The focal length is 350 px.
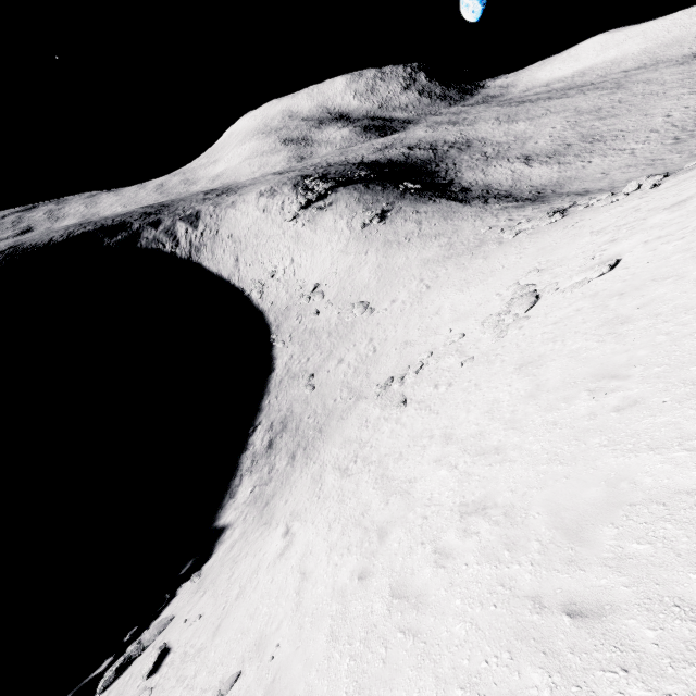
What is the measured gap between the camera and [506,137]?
2904 inches

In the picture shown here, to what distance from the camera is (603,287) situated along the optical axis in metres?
12.0

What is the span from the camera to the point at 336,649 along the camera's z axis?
268 inches

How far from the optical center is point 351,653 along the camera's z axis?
6414mm

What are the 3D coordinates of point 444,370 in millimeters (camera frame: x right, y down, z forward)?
(4978, 1153, 18000)

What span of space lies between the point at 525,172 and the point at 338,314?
3985cm

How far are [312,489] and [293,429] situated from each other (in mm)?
8989

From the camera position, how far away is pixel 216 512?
65.7ft

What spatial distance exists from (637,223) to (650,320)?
370 inches

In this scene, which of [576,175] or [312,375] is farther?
[576,175]

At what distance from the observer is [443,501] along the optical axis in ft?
28.4

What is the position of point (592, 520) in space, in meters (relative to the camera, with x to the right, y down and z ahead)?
(3.58, 2.53, 5.11)

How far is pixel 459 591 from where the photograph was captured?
580 centimetres

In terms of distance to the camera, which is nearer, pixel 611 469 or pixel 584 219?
pixel 611 469

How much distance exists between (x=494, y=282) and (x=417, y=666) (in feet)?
72.7

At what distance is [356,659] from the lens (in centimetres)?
619

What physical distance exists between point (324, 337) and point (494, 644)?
3306 centimetres

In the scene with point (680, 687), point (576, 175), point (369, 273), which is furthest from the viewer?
point (576, 175)

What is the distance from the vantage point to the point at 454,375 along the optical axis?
54.4 ft

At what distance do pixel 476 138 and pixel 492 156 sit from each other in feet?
56.7

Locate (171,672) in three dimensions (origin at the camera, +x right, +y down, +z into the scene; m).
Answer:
(-5.28, 9.71, 10.41)

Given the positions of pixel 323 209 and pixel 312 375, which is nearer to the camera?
pixel 312 375

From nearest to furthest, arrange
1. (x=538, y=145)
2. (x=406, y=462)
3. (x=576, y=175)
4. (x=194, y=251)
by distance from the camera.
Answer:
(x=406, y=462) < (x=576, y=175) < (x=194, y=251) < (x=538, y=145)
